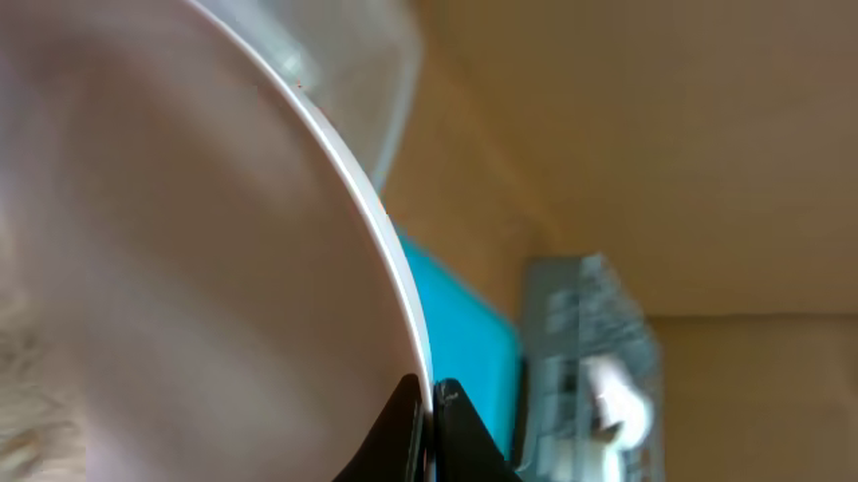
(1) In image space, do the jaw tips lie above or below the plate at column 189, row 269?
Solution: below
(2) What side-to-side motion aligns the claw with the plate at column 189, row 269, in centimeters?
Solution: 6.2 cm to the left
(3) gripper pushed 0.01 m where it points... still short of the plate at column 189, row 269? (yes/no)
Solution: yes
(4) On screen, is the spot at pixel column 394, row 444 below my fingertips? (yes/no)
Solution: yes
